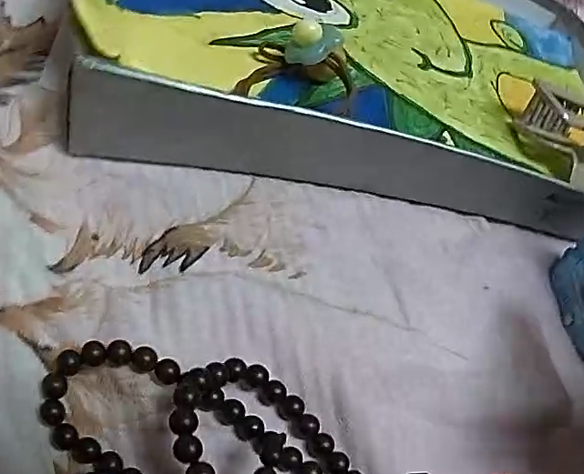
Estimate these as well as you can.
Which sits closer to the camera, the spot at pixel (25, 110) or the spot at pixel (302, 37), in this frame? The spot at pixel (25, 110)
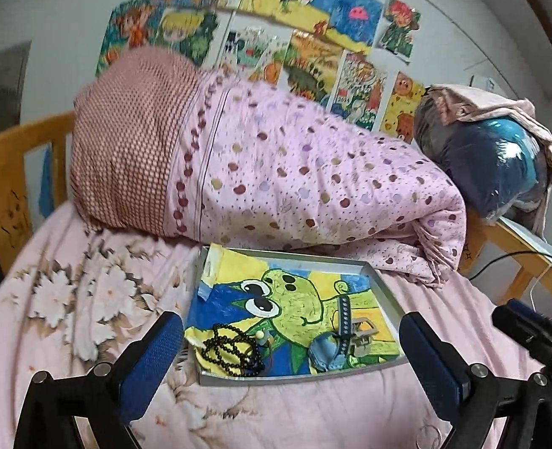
Which sits closer to the camera, the spot at pixel (448, 319) or the spot at pixel (90, 139), in this frame? The spot at pixel (90, 139)
